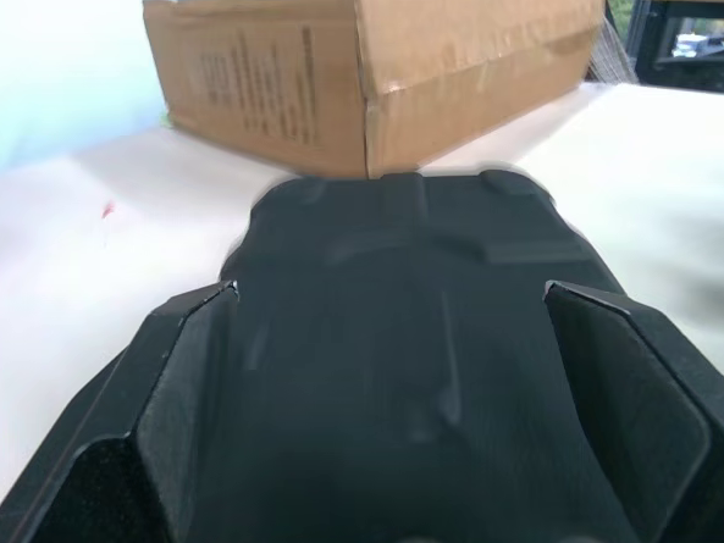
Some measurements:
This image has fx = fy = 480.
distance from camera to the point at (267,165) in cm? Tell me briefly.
Roughly 36.6 cm.
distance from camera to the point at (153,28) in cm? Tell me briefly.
Roughly 41.4 cm.
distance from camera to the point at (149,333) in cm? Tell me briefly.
Roughly 7.2 cm.
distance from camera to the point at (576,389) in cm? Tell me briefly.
Roughly 8.9 cm.
